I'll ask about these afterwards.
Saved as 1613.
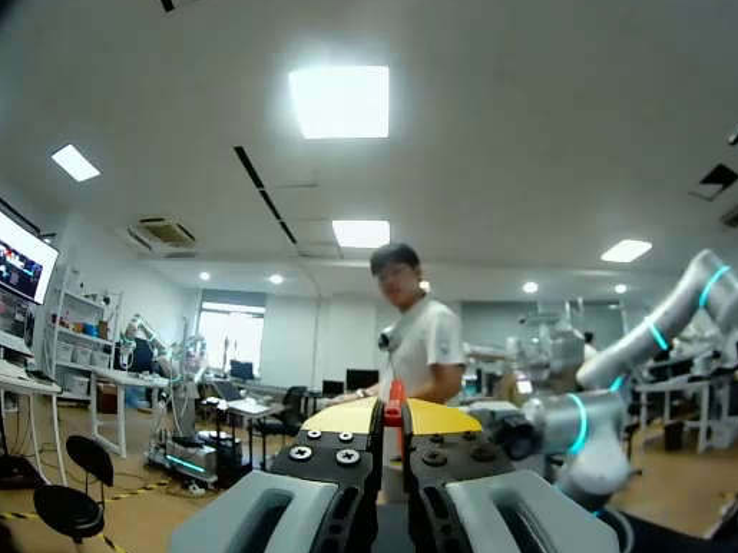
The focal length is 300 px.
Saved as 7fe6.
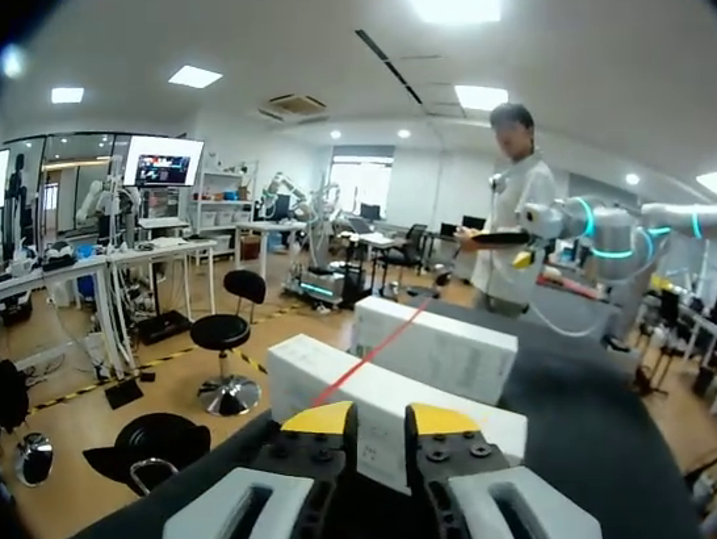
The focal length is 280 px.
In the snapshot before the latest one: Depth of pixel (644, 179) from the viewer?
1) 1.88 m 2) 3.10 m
1
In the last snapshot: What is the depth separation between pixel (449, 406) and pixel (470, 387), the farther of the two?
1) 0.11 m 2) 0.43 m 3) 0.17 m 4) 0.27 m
3
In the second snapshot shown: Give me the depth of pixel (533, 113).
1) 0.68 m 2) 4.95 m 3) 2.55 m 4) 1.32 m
3
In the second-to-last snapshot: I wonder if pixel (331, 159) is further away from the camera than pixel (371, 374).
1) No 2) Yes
1
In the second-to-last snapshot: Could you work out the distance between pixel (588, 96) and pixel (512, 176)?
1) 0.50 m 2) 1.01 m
2
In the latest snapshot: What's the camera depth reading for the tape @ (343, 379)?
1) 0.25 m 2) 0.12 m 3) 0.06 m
1
